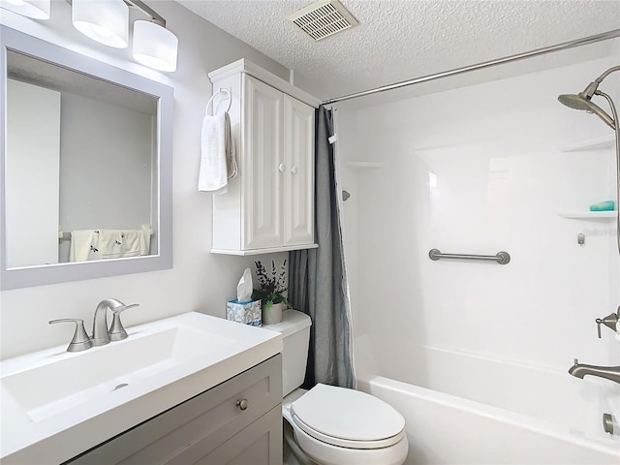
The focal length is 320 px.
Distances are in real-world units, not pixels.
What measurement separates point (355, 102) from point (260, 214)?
1484mm

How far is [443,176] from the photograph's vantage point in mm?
2326

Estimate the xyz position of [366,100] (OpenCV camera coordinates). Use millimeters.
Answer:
(430, -1004, 2465)

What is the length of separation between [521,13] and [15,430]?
214 centimetres

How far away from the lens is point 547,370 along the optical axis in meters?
1.95

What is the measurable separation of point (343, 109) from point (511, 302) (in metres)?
1.81

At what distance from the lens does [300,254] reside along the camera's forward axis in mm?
1917

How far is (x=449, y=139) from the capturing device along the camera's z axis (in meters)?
2.30

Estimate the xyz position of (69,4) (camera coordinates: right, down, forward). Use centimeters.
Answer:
(-78, -74, 105)

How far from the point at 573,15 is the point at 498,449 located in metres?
1.94

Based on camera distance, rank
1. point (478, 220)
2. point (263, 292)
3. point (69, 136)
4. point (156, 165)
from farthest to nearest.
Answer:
1. point (478, 220)
2. point (263, 292)
3. point (156, 165)
4. point (69, 136)

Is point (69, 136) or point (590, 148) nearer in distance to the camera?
point (69, 136)

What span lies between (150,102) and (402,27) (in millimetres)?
1181

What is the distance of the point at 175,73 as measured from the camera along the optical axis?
1384 mm

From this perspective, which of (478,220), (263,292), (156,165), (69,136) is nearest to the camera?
(69,136)

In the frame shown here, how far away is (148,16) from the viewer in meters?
1.21

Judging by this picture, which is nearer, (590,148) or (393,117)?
(590,148)

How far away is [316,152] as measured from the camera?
184 cm

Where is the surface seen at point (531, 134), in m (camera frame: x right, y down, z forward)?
(1.38, -0.61, 2.02)

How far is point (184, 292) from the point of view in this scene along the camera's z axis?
141 cm

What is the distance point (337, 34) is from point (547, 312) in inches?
79.0

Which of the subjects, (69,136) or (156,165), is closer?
(69,136)

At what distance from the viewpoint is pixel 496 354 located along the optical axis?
2.14 m
